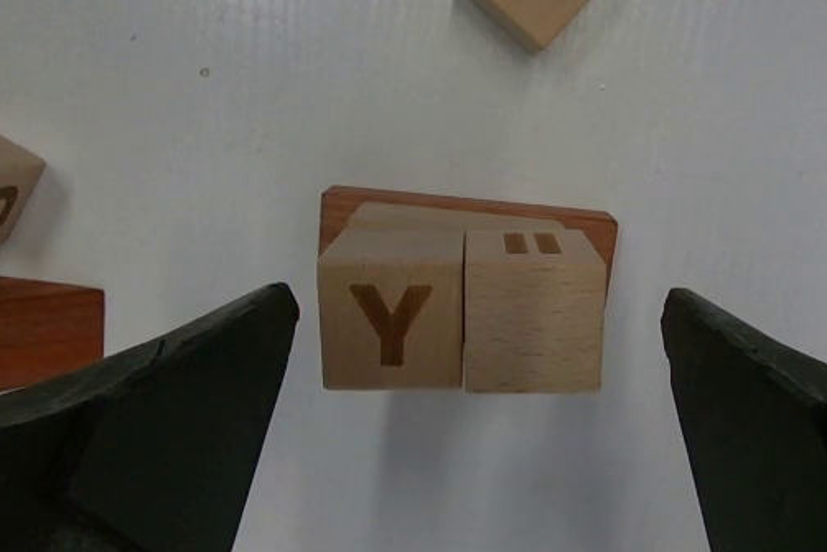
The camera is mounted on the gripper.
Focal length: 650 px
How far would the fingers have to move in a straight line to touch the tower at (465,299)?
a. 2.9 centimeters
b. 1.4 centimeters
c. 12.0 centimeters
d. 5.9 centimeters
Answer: b
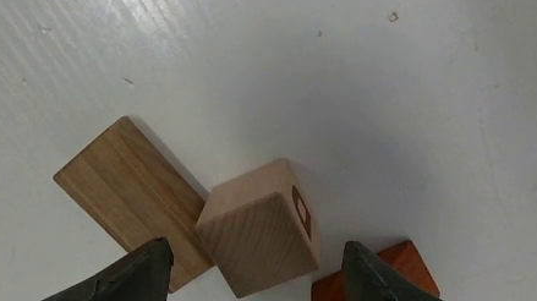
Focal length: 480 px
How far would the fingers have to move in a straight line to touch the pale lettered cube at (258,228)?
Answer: 1.1 centimeters
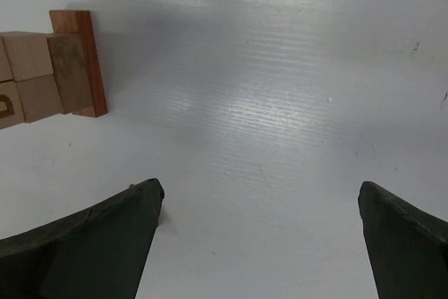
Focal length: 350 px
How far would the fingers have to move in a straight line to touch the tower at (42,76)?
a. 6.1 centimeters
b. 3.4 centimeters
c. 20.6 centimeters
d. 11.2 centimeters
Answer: c
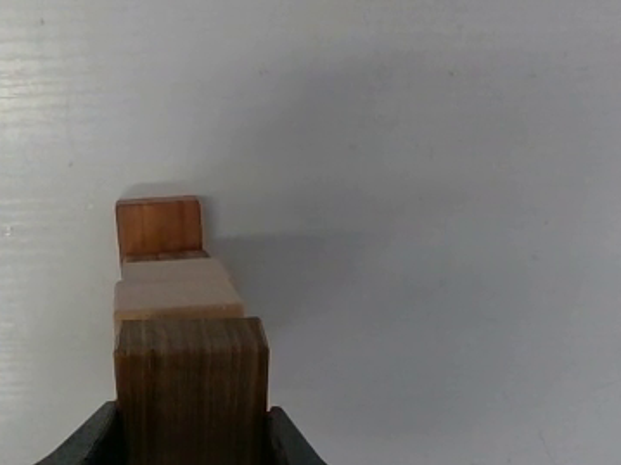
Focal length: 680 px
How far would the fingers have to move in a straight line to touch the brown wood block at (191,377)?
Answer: 1.4 centimeters
